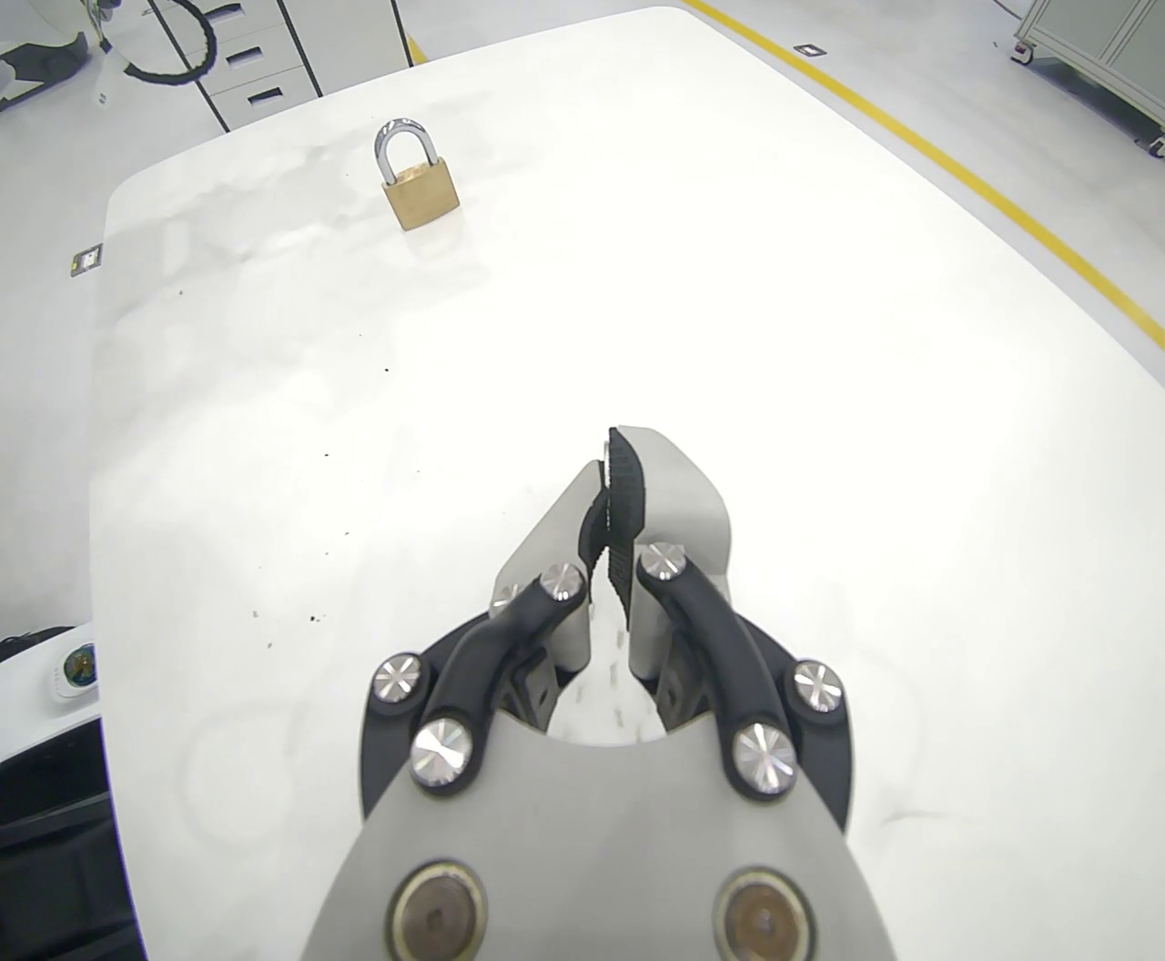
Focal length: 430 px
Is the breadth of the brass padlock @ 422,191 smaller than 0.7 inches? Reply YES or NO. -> NO
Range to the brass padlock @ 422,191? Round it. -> 11 inches
